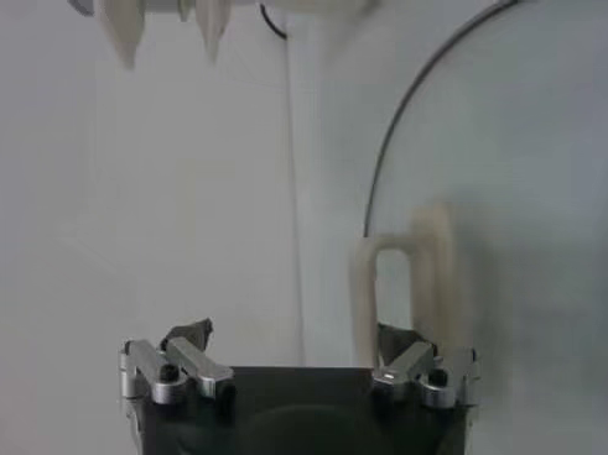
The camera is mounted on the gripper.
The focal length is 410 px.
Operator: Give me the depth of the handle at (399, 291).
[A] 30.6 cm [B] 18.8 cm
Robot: A
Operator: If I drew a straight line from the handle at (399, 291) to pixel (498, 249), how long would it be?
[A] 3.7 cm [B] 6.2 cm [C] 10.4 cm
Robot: C
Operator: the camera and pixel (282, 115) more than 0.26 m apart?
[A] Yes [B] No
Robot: A
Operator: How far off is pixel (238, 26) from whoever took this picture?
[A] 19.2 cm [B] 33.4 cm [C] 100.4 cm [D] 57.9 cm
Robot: D
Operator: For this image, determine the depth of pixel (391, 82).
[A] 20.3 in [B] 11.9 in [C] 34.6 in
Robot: B
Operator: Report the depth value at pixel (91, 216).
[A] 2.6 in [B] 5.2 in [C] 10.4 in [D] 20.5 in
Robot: D
